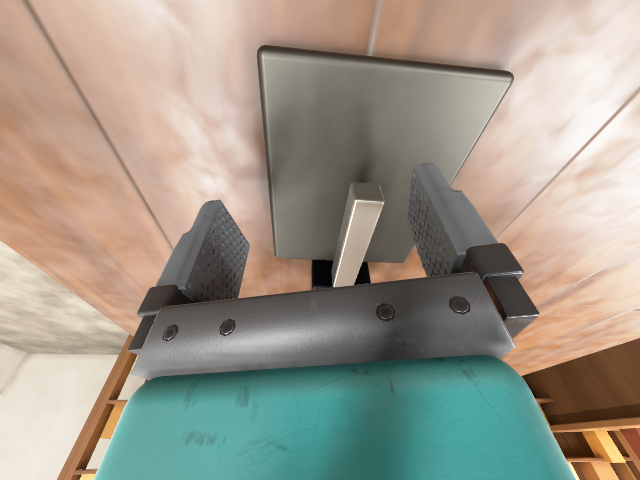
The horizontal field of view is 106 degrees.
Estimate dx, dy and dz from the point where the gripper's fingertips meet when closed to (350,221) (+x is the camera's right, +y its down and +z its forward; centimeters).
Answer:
(1.9, 0.5, 1.3)

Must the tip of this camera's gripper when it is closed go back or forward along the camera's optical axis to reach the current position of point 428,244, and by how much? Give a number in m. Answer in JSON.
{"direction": "back", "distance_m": 0.029}

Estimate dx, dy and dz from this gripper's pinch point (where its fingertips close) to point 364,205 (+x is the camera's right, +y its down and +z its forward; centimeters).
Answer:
(2.5, -0.4, 0.3)

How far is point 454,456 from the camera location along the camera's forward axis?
0.042 m

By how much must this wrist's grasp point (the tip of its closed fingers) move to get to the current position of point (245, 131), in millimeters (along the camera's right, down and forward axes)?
(-41, -45, 4)

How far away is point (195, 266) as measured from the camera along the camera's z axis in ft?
0.317

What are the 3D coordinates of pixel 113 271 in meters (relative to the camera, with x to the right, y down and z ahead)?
(-0.204, 0.031, 0.237)

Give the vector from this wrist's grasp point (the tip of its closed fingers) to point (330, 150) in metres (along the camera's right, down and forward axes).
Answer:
(0.006, -0.035, 0.005)

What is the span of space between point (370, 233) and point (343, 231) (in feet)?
0.059

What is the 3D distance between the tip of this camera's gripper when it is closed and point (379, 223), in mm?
67

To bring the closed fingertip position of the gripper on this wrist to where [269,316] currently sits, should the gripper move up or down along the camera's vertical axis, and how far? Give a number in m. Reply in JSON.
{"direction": "down", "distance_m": 0.037}

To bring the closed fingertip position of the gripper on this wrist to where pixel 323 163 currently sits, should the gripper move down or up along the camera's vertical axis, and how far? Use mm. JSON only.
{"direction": "up", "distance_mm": 29}

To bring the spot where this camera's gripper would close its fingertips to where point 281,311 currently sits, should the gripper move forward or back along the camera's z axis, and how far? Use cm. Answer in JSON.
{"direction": "back", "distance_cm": 6.4}

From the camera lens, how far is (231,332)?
0.066m

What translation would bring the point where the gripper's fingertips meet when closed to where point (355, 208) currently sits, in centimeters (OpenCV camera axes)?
(2.1, -0.2, 0.5)

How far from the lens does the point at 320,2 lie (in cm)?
9.6

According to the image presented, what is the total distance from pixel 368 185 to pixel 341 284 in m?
0.090

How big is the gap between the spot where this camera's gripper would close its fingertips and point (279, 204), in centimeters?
4.5

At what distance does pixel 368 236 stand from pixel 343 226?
0.059 ft

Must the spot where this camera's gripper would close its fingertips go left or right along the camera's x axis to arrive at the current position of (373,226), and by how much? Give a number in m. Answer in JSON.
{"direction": "right", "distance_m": 0.033}
